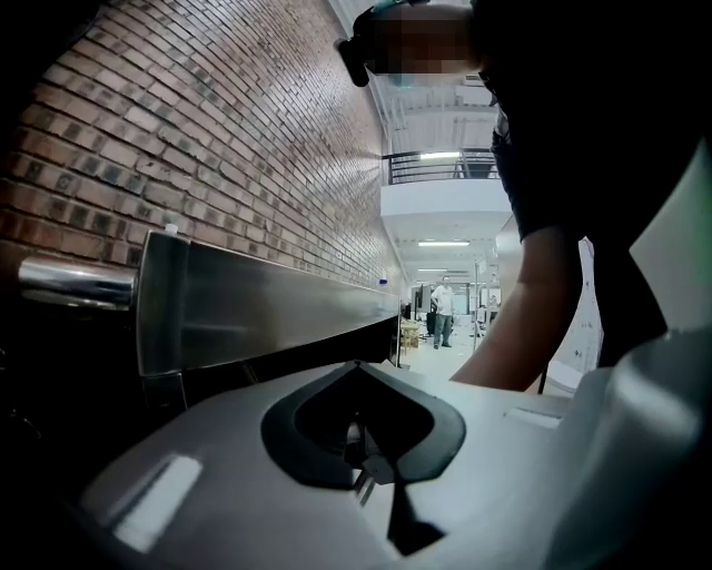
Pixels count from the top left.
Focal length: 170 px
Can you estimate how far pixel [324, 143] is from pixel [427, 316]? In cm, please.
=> A straight line from pixel [427, 316] to pixel [324, 143] would be 471.7 centimetres long.
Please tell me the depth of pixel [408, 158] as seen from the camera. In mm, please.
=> Pixel [408, 158] sits 2813 millimetres from the camera.
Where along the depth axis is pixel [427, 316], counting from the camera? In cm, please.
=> The camera sees pixel [427, 316] at a depth of 459.5 centimetres.
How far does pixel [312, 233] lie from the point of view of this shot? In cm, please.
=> The camera is separated from pixel [312, 233] by 96.1 centimetres.
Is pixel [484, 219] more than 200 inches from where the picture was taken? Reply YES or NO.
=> NO
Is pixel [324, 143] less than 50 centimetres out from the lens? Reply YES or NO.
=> NO
